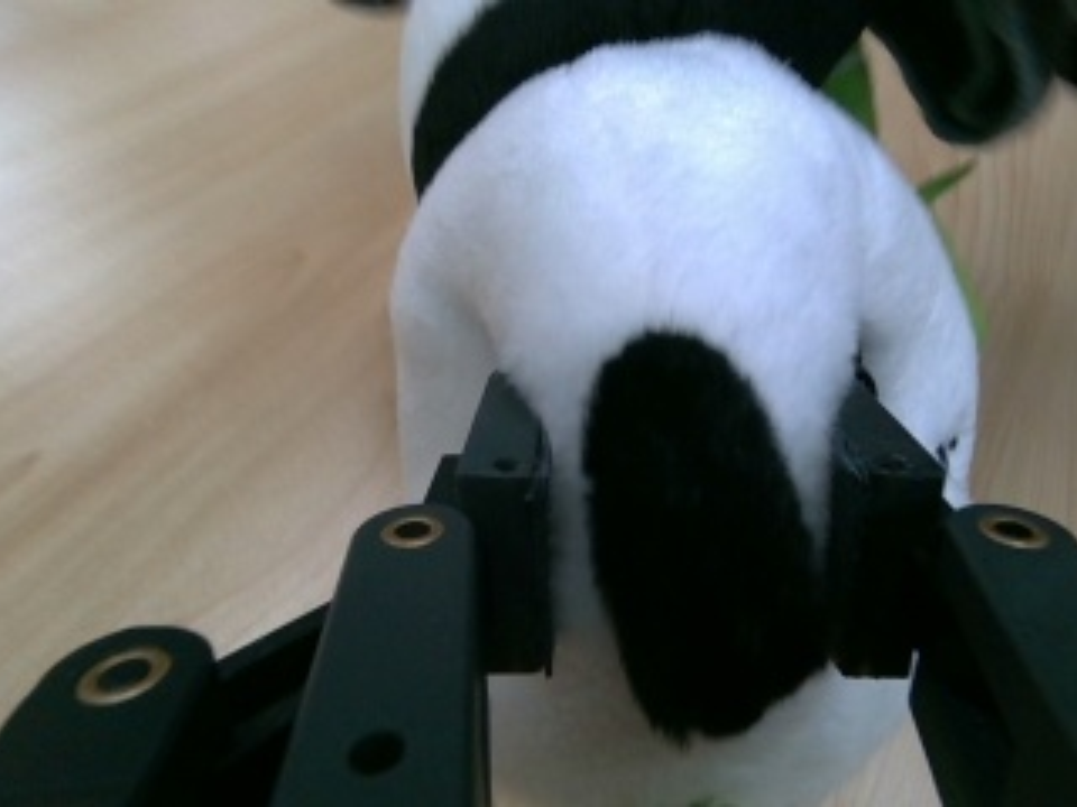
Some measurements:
Prompt: Is the black ear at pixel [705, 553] narrow enough for a 5 cm grip? Answer in JSON.
Response: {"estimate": true}

Prompt: For moving the panda to the black ear, state the direction in the image: up or down. Answer in JSON.
Response: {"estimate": "down"}

Prompt: which direction does the black ear have to move sideways to be centered in the pic? Answer in JSON.
Response: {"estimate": "left"}

